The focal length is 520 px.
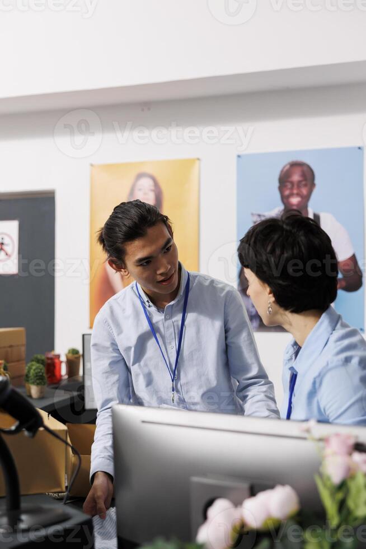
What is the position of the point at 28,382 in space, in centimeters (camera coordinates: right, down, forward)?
(-83, 58, 280)

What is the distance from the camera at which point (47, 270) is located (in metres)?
3.60

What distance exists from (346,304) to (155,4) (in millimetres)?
2069

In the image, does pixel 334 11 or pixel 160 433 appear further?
pixel 334 11

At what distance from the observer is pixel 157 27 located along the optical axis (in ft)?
9.96

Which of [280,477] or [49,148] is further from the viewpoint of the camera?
[49,148]

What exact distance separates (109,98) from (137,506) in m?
2.85

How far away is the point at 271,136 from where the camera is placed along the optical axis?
124 inches

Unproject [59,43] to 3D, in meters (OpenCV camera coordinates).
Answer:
(-0.76, -1.41, 3.20)

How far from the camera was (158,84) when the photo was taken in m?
3.04

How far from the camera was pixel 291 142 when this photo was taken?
3129mm

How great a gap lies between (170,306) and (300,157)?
67.8 inches

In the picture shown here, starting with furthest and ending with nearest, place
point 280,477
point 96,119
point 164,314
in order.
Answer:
point 96,119 → point 164,314 → point 280,477

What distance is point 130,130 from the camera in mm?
3406

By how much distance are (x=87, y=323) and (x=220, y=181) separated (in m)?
1.27

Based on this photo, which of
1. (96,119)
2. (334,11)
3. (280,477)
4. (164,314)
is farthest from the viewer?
(96,119)

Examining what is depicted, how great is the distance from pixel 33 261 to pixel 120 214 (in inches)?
85.5

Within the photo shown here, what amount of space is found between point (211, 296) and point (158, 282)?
0.69 feet

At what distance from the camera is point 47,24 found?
323cm

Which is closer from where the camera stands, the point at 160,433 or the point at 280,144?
the point at 160,433

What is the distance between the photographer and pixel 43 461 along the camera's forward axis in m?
1.17

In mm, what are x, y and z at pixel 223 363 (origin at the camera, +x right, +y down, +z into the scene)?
(136, 300, 1753)

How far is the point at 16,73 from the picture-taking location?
325cm
